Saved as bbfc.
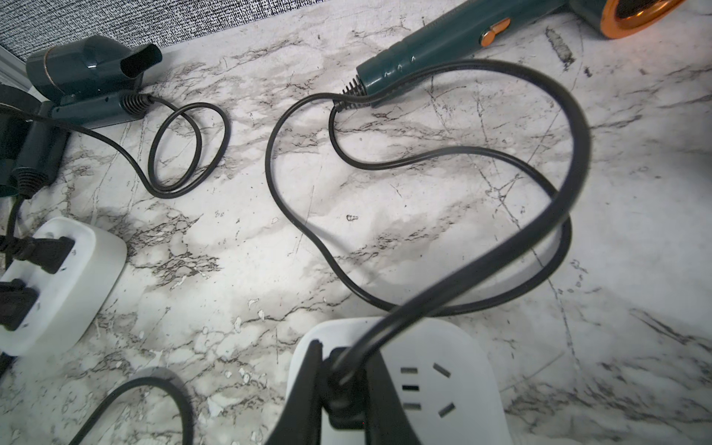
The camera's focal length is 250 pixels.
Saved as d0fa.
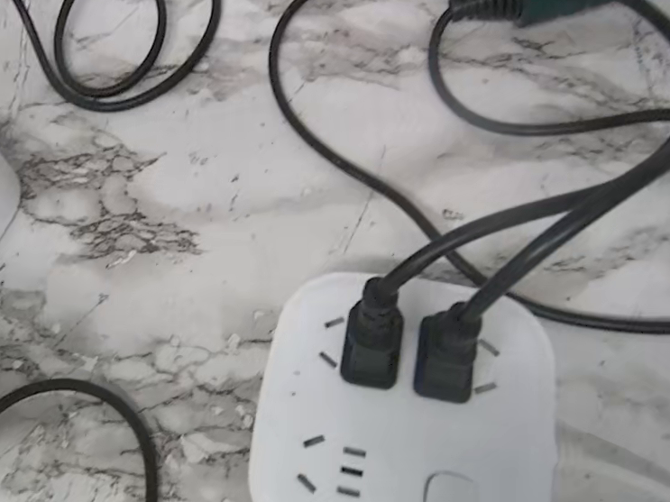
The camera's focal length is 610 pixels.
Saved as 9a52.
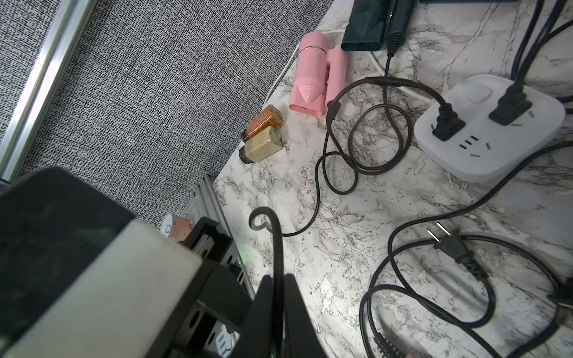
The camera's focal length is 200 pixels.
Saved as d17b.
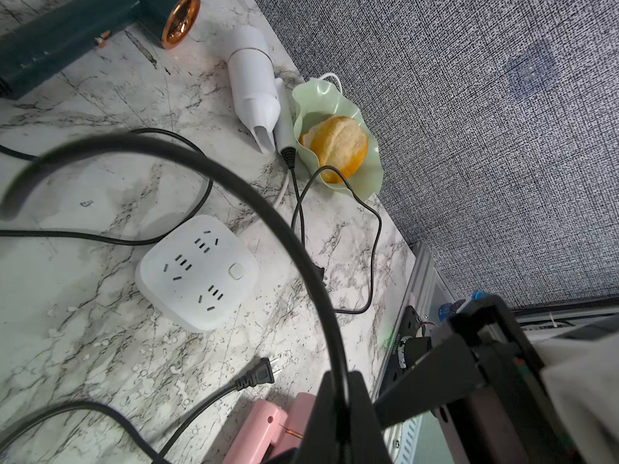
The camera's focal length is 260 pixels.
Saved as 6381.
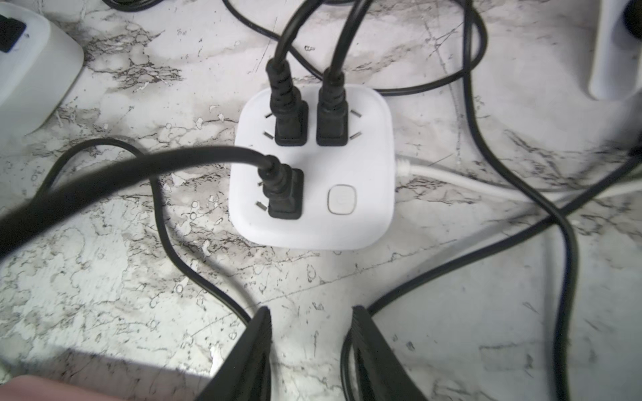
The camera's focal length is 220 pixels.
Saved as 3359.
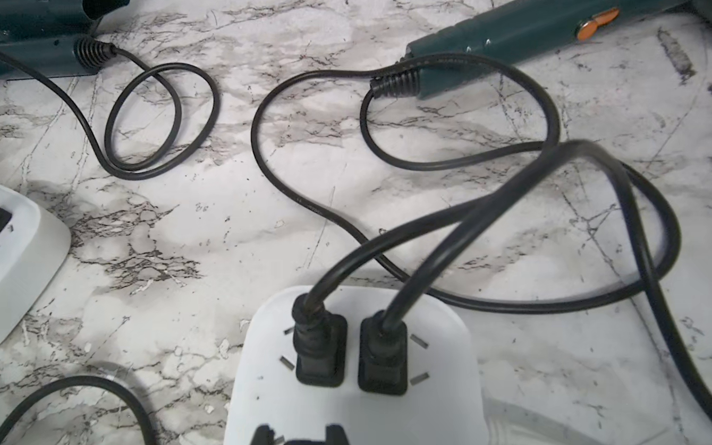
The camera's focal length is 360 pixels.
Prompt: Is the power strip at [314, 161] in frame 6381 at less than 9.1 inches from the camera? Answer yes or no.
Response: Yes.

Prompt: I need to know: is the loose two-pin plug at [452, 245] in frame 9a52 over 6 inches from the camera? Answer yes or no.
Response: Yes.

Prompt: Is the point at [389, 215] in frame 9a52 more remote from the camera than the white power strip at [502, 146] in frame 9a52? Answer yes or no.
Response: Yes.

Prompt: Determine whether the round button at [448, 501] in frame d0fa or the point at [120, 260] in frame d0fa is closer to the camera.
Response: The round button at [448, 501] in frame d0fa.

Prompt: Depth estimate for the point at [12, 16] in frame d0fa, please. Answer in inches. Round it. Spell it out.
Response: Fourteen inches.

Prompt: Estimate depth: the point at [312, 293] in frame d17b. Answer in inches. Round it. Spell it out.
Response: Three inches.

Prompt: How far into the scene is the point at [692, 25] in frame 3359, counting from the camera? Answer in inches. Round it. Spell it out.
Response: Eleven inches.

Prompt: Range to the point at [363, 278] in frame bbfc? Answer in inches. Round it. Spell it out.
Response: Seven inches.

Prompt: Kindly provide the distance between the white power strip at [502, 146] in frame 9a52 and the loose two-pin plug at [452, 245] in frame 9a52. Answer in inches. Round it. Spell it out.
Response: Four inches.

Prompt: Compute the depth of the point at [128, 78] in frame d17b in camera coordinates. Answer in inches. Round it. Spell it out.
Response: Thirteen inches.

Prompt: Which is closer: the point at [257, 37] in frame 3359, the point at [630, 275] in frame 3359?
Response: The point at [630, 275] in frame 3359.

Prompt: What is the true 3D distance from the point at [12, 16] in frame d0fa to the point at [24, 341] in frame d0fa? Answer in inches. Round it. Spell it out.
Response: Eight inches.

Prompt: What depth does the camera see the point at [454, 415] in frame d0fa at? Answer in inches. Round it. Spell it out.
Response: Eight inches.

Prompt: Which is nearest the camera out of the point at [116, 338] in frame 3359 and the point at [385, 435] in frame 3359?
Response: The point at [385, 435] in frame 3359.

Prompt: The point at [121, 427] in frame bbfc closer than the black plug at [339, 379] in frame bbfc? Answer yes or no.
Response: No.

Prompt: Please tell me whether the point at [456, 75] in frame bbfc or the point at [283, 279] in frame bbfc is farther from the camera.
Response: The point at [456, 75] in frame bbfc.

